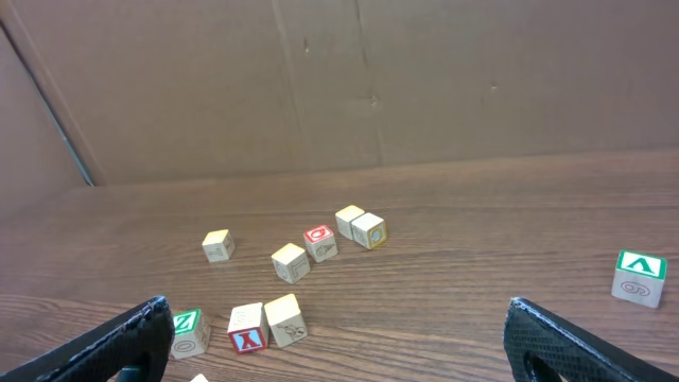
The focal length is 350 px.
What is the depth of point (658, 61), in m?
0.452
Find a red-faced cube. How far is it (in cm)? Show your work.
Pixel: (319, 238)
Opposite edges: (313, 228), (328, 257)
Apparent span = sqrt((328 - 313)**2 + (257 - 228)**2) = 33 px
Actual span ~ 4.0 cm
Depth = focal length * actual span / apparent span = 350 * 4.0 / 33 = 42.4 cm
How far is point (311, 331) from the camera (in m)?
0.328
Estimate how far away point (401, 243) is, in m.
0.423
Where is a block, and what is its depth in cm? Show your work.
Pixel: (640, 268)
Opposite edges: (633, 301), (645, 254)
Apparent span = sqrt((645 - 633)**2 + (301 - 254)**2) = 49 px
Actual span ~ 4.0 cm
Depth = focal length * actual span / apparent span = 350 * 4.0 / 49 = 28.6 cm
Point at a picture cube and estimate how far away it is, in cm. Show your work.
Pixel: (291, 261)
Opposite edges: (281, 248), (301, 277)
Apparent span = sqrt((301 - 281)**2 + (277 - 248)**2) = 35 px
Actual span ~ 4.1 cm
Depth = focal length * actual span / apparent span = 350 * 4.1 / 35 = 41.0 cm
